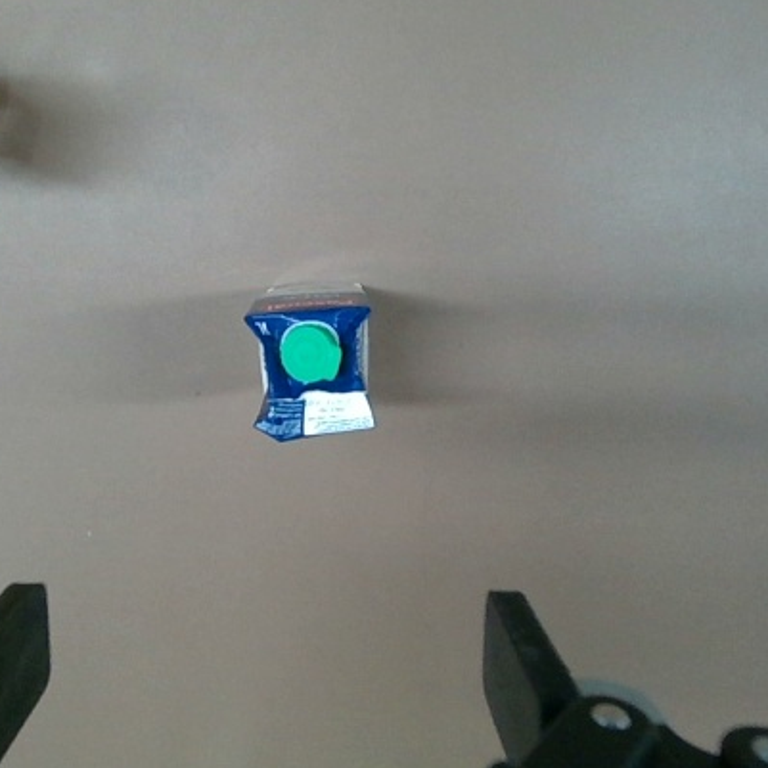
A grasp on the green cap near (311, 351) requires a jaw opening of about 3cm.
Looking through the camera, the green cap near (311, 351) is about 40cm away.
